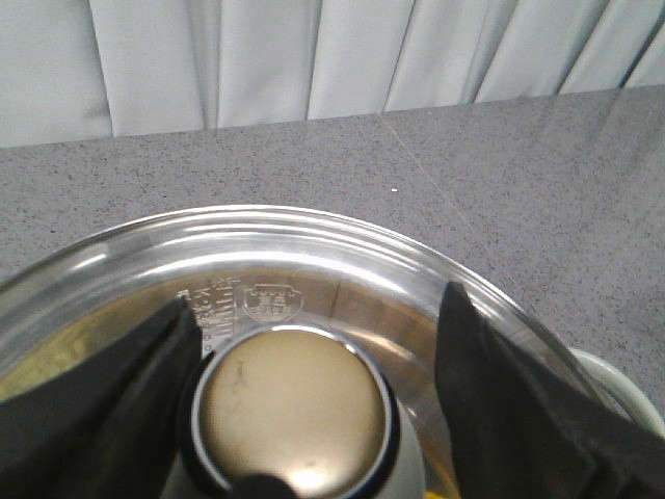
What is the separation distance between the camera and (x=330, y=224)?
0.230m

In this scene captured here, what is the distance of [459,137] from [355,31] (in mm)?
165

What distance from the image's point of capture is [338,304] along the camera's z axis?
0.226 m

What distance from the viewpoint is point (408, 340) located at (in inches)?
8.58

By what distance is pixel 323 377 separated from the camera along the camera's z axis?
0.104 meters

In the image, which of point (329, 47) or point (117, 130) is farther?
point (329, 47)

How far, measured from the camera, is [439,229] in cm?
44.4

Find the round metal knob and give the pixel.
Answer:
(292, 411)

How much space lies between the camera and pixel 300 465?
92 mm

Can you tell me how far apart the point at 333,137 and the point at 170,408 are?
44.3 cm

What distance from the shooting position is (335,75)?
1.683 feet

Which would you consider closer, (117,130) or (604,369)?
(604,369)

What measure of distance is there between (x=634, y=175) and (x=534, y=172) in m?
0.121

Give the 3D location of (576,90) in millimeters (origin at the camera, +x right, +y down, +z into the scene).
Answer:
(324, -181, 687)

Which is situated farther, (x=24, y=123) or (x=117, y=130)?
(x=117, y=130)

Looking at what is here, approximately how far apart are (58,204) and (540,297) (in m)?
0.381

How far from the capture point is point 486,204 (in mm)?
481

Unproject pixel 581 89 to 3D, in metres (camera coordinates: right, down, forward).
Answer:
(0.332, -0.183, 0.689)
